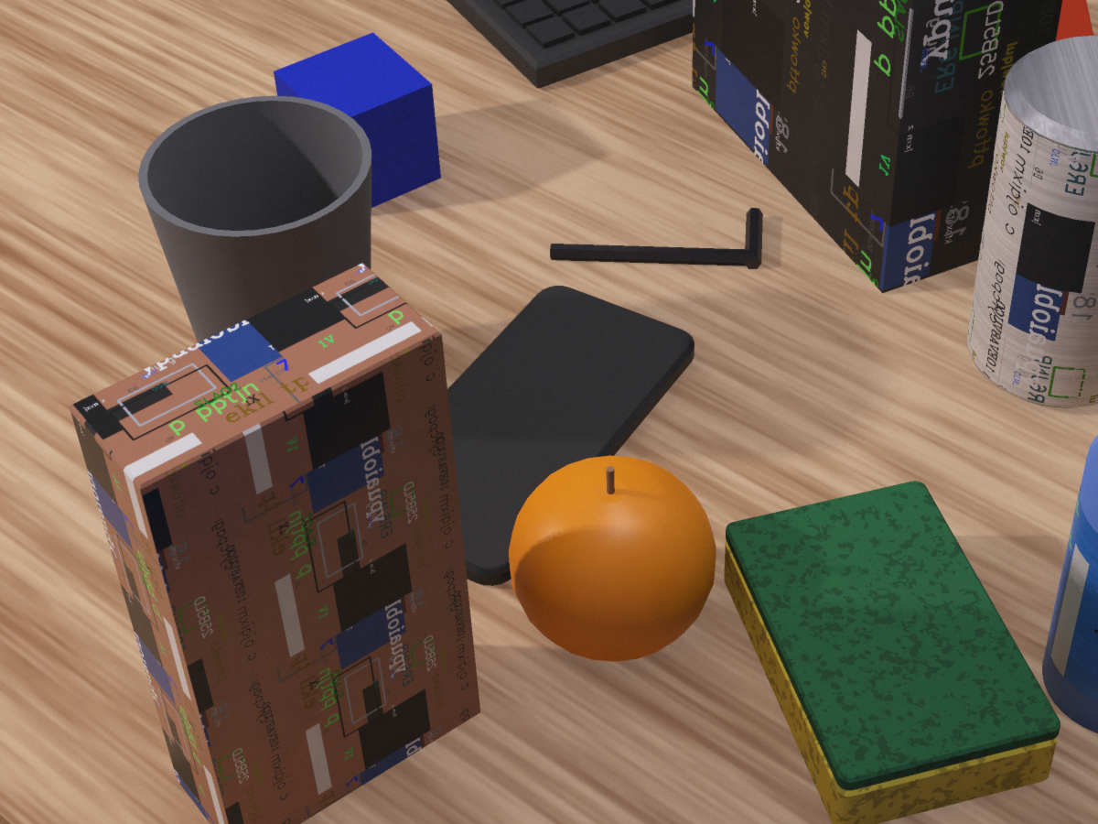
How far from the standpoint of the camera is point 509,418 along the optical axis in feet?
2.340

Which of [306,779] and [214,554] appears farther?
[306,779]

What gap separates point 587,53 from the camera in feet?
2.878

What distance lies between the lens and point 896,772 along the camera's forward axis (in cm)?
57.3

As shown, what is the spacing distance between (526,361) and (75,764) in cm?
22.4

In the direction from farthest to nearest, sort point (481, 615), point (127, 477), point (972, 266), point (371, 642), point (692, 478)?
point (972, 266), point (692, 478), point (481, 615), point (371, 642), point (127, 477)

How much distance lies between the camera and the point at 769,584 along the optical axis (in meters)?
0.625

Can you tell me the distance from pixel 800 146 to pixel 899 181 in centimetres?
7.2

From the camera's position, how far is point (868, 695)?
0.592 metres

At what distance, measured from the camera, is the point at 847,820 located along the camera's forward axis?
0.584 metres

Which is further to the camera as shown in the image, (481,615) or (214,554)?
(481,615)

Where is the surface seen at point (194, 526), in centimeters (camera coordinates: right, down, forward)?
(-9.0, 2.9, 49.7)

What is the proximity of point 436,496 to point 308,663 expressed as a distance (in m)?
0.061

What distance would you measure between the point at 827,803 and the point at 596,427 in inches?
6.93

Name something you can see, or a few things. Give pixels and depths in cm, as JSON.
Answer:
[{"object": "cup", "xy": [258, 189], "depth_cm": 70.9}, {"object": "hex key", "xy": [672, 254], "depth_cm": 78.2}]

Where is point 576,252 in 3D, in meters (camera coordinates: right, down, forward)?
(0.011, -0.064, 0.786)

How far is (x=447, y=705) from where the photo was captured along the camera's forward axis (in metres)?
0.613

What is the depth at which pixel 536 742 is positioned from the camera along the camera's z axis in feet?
2.031
